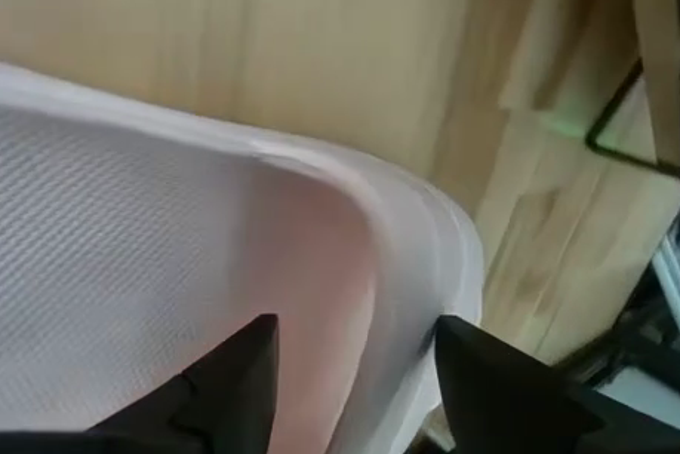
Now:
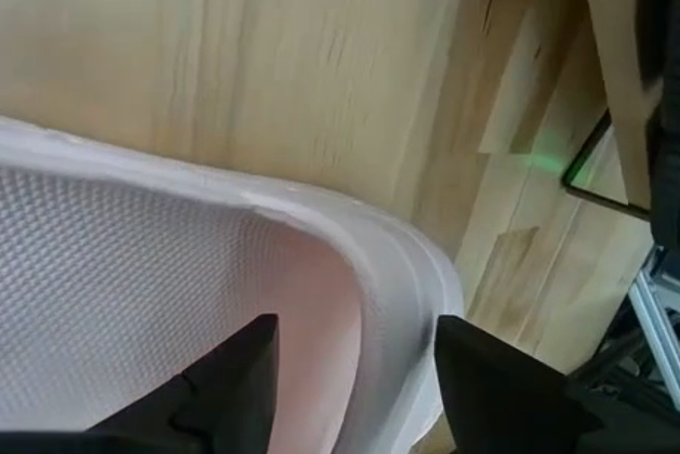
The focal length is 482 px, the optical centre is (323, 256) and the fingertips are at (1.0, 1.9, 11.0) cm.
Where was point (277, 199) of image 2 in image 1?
[289, 147]
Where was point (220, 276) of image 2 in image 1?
[227, 243]
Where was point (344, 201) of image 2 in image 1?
[361, 156]
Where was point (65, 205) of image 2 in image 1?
[67, 160]
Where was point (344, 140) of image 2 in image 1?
[358, 90]
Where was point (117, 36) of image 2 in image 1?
out of view
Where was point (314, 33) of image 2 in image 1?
out of view
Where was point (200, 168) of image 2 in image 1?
[205, 118]
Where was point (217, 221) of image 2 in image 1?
[224, 174]
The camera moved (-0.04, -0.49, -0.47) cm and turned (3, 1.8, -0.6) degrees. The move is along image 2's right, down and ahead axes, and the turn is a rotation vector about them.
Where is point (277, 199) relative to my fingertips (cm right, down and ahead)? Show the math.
In image 1: (289, 147)
Lens distortion: small
Corrected for the turn = (289, 147) rotated by (-3, -1.8, 0.6) degrees = (275, 173)
Parallax in y = 173 - 199 = -26 px
Pixels from centre = 173 - 256 = -83 px
Depth = (focal length * move down - pixels from centre * move ahead) / parallax = (482 * (-0.49) - (-83) * (-0.47)) / (-26) = (-236.18 - 39.01) / (-26) = -275.19 / (-26) = 10.6 cm
Right of the camera = (x - centre x) * depth / focal length = (277 - 323) * 10.6 / 482 = -1.0 cm
Down from the camera = (y - centre y) * depth / focal length = (199 - 256) * 10.6 / 482 = -1.3 cm
From the fingertips = (right, down, depth) - fingertips = (-1.0, -1.3, 10.6) - (1.0, 1.9, 11.0) = (-2.0, -3.2, -0.4) cm
Would closing now pinch that exact spot? no
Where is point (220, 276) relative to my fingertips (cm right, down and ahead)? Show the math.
In image 1: (227, 243)
Lens distortion: small
Corrected for the turn = (227, 243) rotated by (-3, -1.8, 0.6) degrees = (211, 267)
Parallax in x = 211 - 220 = -9 px, too small to triangulate
Depth: about 12.5 cm
Right of the camera = (x - centre x) * depth / focal length = (220 - 323) * 12.5 / 482 = -2.7 cm
Down from the camera = (y - centre y) * depth / focal length = (276 - 256) * 12.5 / 482 = 0.5 cm
From the fingertips = (right, down, depth) - fingertips = (-2.7, 0.5, 12.5) - (1.0, 1.9, 11.0) = (-3.7, -1.4, 1.5) cm
Would closing now pinch that exact spot? no
